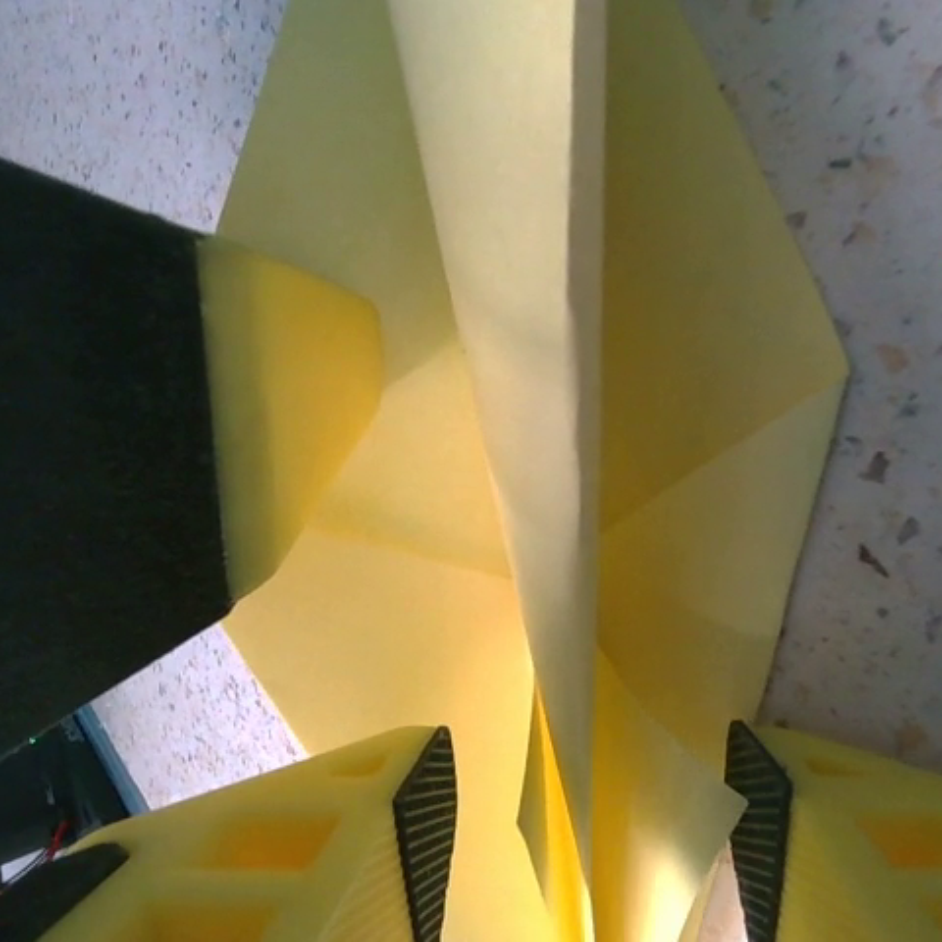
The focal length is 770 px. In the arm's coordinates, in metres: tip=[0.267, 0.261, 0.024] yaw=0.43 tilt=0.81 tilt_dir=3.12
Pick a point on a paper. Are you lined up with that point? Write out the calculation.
Paper: pixel (544, 564)
Spot straight below the gripper: (653, 730)
Offset right in the image ≈ -0.012 m
Offset up in the image ≈ 0.023 m
Image right, in the arm's axes = (cos(yaw), sin(yaw)) = (cos(0.43), sin(0.43)) = (0.909, 0.417)
Image up, in the arm's axes = (-sin(yaw), cos(yaw)) = (-0.417, 0.909)
Move = offset right × image right + offset up × image up = -0.012 × (0.909, 0.417) + 0.023 × (-0.417, 0.909) = (-0.020, 0.016) m
Goal = tip + move = (0.267, 0.261) + (-0.020, 0.016) = (0.247, 0.277) m
Length of the move = √((-0.020)² + 0.016²) = 0.026 m
Lined up (within 0.02 m)? 0.026 ≥ 0.02, so no
